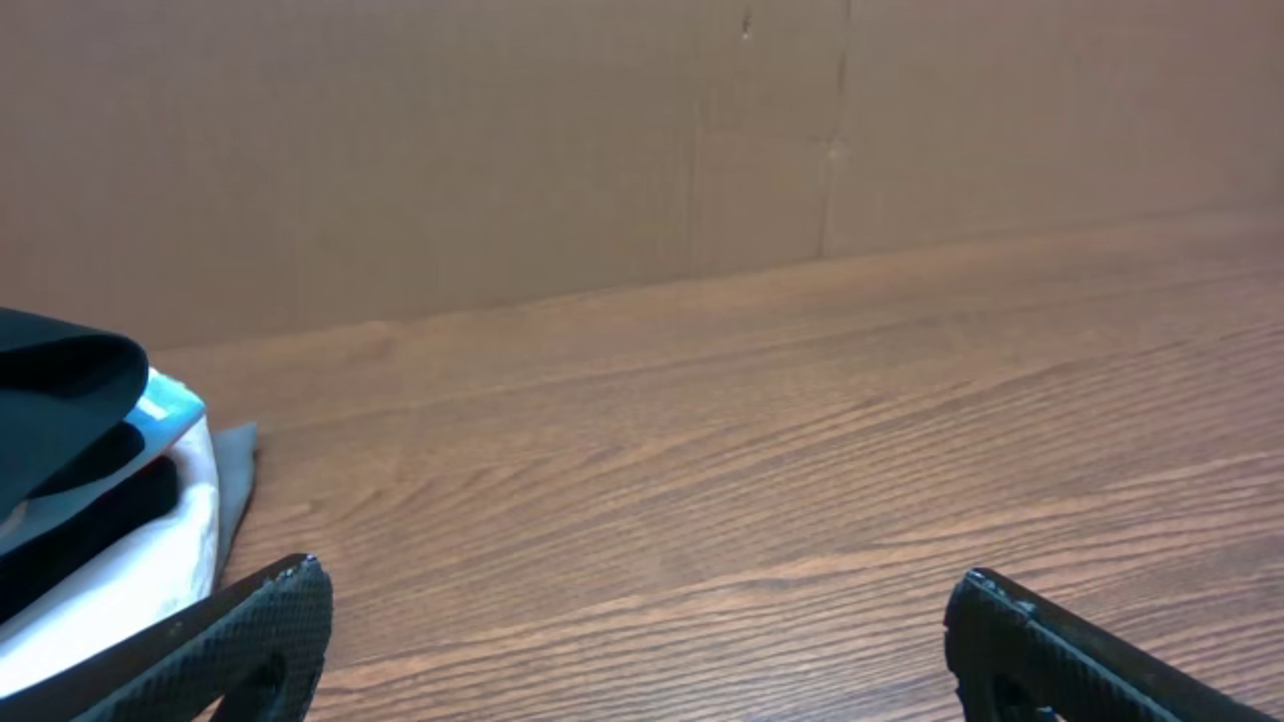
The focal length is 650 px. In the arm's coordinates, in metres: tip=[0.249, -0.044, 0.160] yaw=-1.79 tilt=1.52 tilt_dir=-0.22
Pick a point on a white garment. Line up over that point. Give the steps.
White garment: pixel (149, 574)
Where the gripper would land: below the image
Offset right in the image ≈ -0.208 m
Offset up in the image ≈ 0.126 m
Image right, in the arm's axes = (cos(yaw), sin(yaw)) = (cos(-1.79), sin(-1.79)) = (-0.217, -0.976)
Image up, in the arm's axes = (-sin(yaw), cos(yaw)) = (0.976, -0.217)
Move = offset right × image right + offset up × image up = -0.208 × (-0.217, -0.976) + 0.126 × (0.976, -0.217) = (0.168, 0.176) m
Target = tip + move = (0.249, -0.044) + (0.168, 0.176) = (0.417, 0.132) m
Length of the move = √(0.168² + 0.176²) = 0.243 m
Lined up already (within 0.02 m)? 0.243 ≥ 0.02, so no
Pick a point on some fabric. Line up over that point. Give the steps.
Fabric: pixel (237, 440)
Where the gripper would land: below the image
Offset right in the image ≈ -0.250 m
Offset up in the image ≈ 0.255 m
Image right, in the arm's axes = (cos(yaw), sin(yaw)) = (cos(-1.79), sin(-1.79)) = (-0.217, -0.976)
Image up, in the arm's axes = (-sin(yaw), cos(yaw)) = (0.976, -0.217)
Move = offset right × image right + offset up × image up = -0.250 × (-0.217, -0.976) + 0.255 × (0.976, -0.217) = (0.303, 0.189) m
Target = tip + move = (0.249, -0.044) + (0.303, 0.189) = (0.552, 0.145) m
Length of the move = √(0.303² + 0.189²) = 0.357 m
Lined up already (within 0.02 m)? 0.357 ≥ 0.02, so no
